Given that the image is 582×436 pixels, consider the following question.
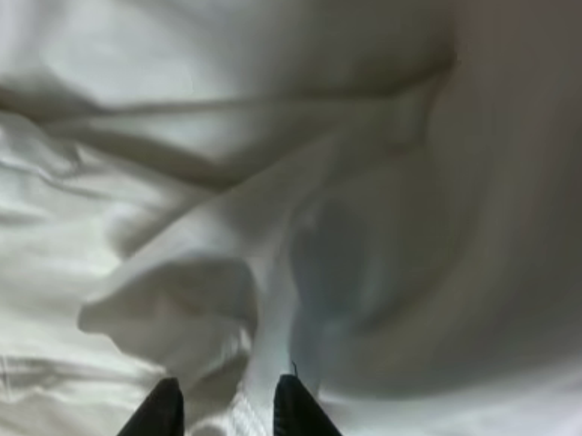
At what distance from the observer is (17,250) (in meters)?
0.101

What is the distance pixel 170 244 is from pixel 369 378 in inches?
2.04

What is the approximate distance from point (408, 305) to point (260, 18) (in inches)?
2.60

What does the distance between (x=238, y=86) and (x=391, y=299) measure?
5.5 cm

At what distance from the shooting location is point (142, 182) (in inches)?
3.86

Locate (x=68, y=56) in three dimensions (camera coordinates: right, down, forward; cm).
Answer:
(-4.5, -3.3, 9.5)

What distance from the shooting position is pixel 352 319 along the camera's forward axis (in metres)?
0.108

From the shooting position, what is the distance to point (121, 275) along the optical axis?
0.105 m

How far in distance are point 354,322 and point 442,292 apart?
0.063 feet

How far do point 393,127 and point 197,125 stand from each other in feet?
0.130

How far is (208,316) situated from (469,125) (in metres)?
0.066

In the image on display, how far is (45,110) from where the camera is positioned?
0.319 ft

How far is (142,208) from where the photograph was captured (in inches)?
3.91

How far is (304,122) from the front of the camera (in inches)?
4.00

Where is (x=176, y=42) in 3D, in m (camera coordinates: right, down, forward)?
(-0.023, -0.035, 0.097)

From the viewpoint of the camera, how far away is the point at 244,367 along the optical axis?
10.9 cm

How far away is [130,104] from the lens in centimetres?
9.9

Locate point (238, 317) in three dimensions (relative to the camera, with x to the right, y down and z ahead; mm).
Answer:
(-12, 22, 107)
